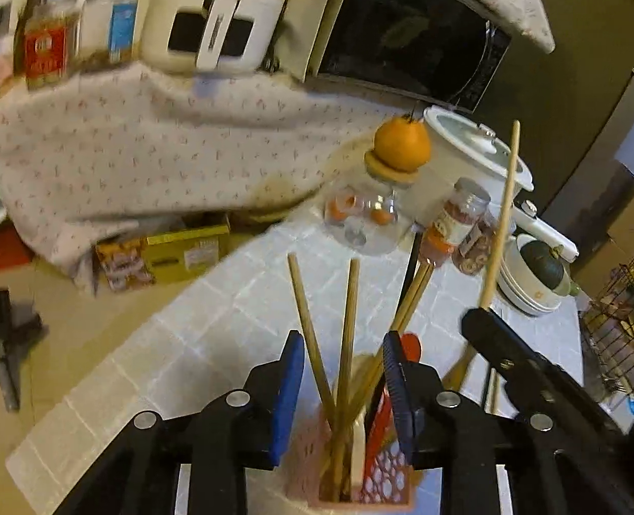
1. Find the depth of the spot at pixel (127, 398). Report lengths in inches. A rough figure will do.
Looks like 9in.
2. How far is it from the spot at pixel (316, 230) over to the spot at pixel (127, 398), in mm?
Around 341mm.
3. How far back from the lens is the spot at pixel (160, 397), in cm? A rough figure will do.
The spot at pixel (160, 397) sits about 25cm away.
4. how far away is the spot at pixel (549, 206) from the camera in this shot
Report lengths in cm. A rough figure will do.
Somewhere near 67cm.
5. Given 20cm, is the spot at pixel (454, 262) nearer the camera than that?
No
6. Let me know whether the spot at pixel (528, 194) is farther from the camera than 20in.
Yes
